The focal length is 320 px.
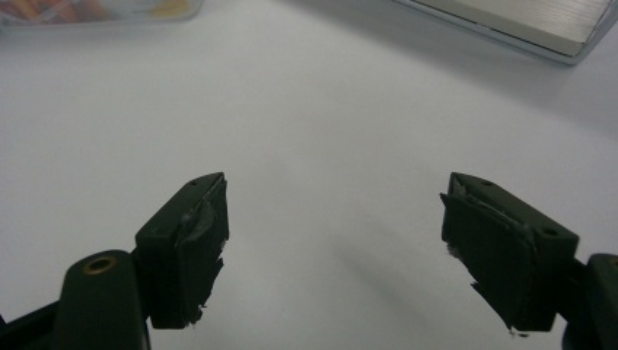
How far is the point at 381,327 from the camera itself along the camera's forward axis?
14.0 cm

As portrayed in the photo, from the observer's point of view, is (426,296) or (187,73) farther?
(187,73)

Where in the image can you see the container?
(94, 10)

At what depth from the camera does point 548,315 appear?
6.9 centimetres

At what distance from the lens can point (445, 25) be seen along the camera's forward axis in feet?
0.727

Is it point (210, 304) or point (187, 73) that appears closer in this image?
point (210, 304)

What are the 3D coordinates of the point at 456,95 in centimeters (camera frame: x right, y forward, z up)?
(9.1, 19.4, 4.9)

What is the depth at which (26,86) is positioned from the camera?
9.29 inches

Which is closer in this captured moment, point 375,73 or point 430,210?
point 430,210

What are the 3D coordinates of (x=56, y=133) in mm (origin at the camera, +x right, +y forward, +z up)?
(-171, 212, 28)

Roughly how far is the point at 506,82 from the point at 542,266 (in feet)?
0.545

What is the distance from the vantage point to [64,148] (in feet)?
0.676

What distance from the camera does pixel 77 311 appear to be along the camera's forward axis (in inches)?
2.10

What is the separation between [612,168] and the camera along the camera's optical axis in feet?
0.532

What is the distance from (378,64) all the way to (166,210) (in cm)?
17.9

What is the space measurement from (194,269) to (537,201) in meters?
0.166

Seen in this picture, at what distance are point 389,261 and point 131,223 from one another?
5.54 inches

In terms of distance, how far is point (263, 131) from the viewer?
19.7 cm
